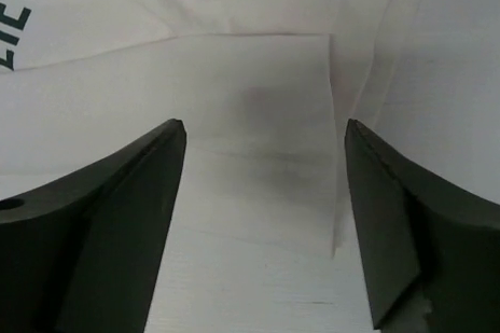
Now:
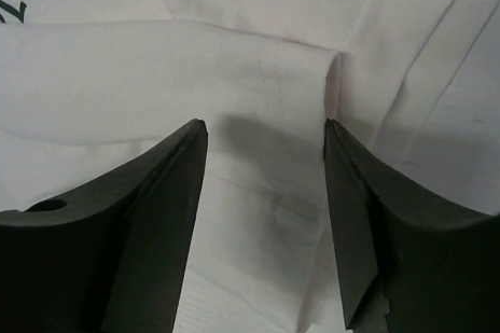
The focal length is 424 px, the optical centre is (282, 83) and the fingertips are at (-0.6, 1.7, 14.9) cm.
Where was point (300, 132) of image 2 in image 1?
[308, 104]
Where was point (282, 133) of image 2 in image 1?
[288, 107]
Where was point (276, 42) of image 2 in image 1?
[270, 38]
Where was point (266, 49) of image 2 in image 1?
[262, 44]
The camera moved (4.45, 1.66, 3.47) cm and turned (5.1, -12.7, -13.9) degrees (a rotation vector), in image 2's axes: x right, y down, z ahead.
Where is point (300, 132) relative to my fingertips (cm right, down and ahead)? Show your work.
In image 1: (308, 104)
Lens distortion: small
With the camera's turn undone = (308, 104) rotated by (-5.1, 12.7, 13.9) degrees = (394, 161)
Parallax in x = 394 - 300 = 94 px
Pixels from centre = 394 - 282 = 112 px
Depth = (focal length * move right - pixels from centre * move ahead) / parallax = (424 * 4.45 - 112 * 3.47) / 94 = (1886.8 - 388.64) / 94 = 1498.16 / 94 = 15.9 cm
Right of the camera = (x - centre x) * depth / focal length = (300 - 282) * 15.9 / 424 = 0.7 cm
Down from the camera = (y - centre y) * depth / focal length = (132 - 83) * 15.9 / 424 = 1.8 cm
From the fingertips = (right, down, depth) - fingertips = (0.7, 1.8, 15.9) - (-0.6, 1.7, 14.9) = (1.3, 0.1, 1.0) cm
Would closing now pinch that exact spot? maybe
